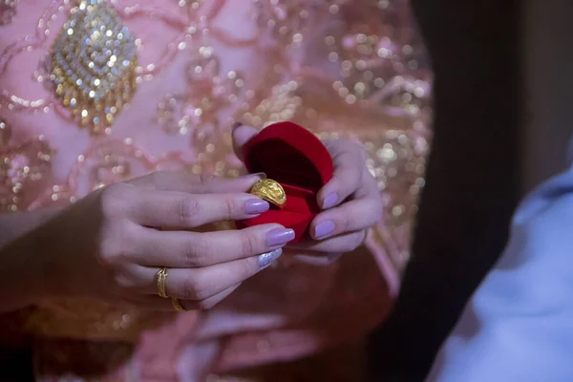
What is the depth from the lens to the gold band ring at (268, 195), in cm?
88.5
